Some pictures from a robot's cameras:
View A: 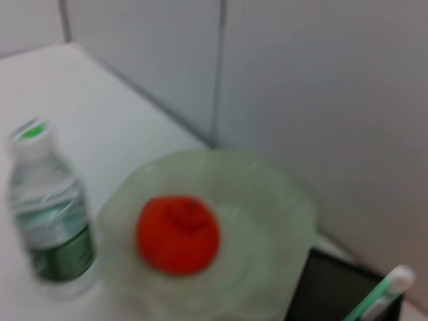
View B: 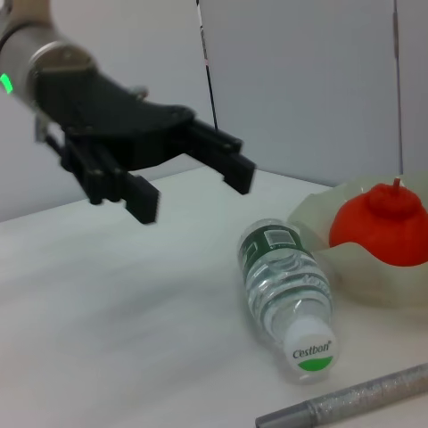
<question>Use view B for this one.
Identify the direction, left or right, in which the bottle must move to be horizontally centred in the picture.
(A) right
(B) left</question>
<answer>B</answer>
